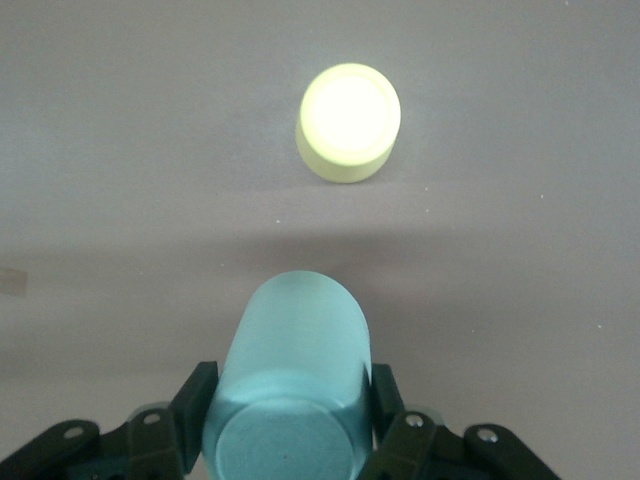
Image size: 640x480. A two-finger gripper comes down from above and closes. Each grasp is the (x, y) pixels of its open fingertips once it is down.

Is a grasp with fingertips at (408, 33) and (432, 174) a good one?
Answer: No

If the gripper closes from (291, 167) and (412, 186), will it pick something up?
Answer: No

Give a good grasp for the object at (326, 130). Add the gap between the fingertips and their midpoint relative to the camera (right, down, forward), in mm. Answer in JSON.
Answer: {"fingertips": [[287, 110], [409, 137]], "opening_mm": 78, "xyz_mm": [16, -74, 242]}

